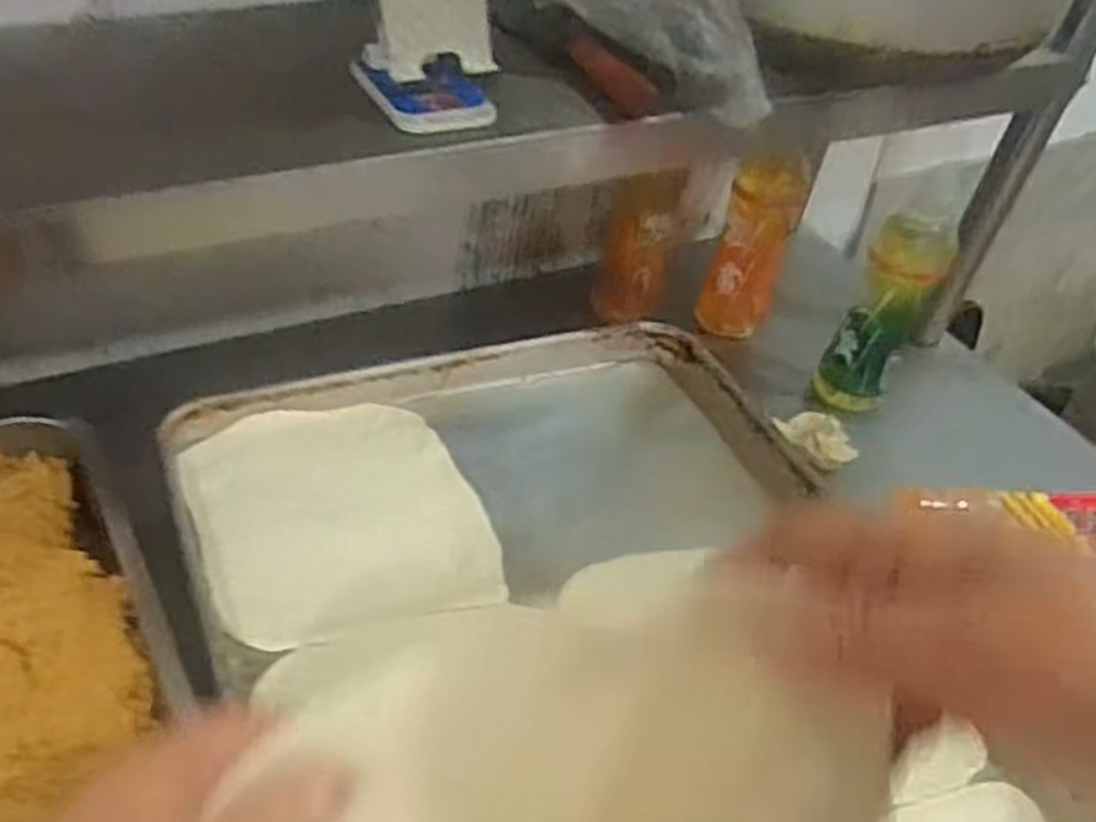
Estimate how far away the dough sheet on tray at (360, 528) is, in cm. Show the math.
Endpoints: (200, 570), (483, 504)
True size ≈ 18.5 cm
Size in the image = √((483 - 200)² + (570 - 504)²) = 291 px
Focal length ≈ 970 px
Depth = focal length · true size / size in the image = 970 · 18.5 / 291 = 61.7 cm
